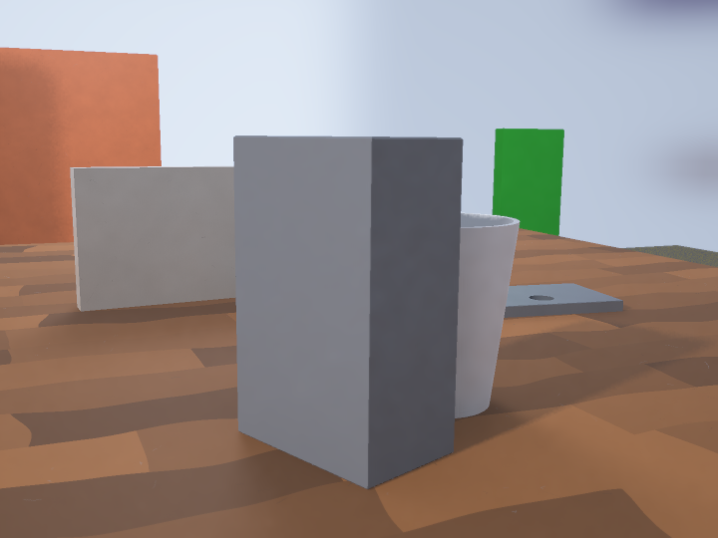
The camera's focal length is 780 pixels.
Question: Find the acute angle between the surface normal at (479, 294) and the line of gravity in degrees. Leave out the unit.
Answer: 83

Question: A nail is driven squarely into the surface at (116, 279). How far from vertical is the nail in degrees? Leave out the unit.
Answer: 90

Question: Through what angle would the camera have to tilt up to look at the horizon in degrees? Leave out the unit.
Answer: 10

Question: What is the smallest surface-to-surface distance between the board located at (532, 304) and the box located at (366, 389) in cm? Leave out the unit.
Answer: 24.5

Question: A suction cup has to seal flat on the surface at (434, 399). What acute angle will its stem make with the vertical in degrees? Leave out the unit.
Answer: 90

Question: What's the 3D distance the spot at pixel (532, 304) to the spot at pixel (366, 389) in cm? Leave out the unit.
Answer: 35.0

